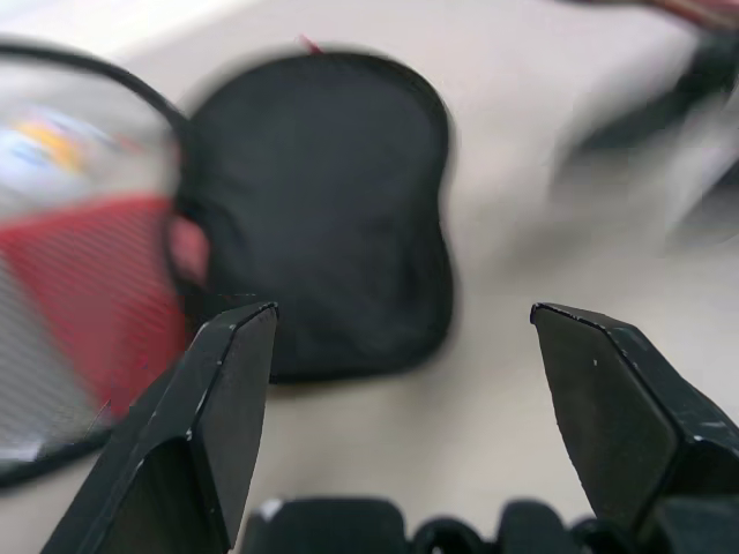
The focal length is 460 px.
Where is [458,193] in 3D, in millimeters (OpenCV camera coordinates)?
(50, -50, 256)

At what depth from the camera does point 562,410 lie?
0.295 ft

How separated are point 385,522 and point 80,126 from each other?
0.302 m

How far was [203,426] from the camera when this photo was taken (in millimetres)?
61

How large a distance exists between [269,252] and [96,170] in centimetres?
14.4

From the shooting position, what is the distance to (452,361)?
19.3cm

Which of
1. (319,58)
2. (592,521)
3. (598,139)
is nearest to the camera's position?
(592,521)

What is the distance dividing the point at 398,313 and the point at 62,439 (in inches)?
5.79

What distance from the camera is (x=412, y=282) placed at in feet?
0.702

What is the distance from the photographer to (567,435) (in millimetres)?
87

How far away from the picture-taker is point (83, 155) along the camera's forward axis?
0.264 metres

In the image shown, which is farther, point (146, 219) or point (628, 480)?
point (146, 219)

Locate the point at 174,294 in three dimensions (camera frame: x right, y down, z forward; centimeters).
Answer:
(-8.8, 0.6, 20.4)

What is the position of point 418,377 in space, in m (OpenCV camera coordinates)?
(0.020, 0.040, 0.189)

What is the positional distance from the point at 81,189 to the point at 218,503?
26.5 centimetres

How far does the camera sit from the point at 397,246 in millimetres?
228

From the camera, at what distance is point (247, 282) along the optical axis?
8.30 inches

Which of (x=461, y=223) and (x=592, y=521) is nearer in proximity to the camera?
(x=592, y=521)

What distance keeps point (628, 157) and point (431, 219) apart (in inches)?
3.86

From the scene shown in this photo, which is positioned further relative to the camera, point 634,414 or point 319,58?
point 319,58

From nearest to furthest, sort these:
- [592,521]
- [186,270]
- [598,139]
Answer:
[592,521], [598,139], [186,270]

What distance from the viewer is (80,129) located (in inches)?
10.51

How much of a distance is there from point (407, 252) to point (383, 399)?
7.6 cm
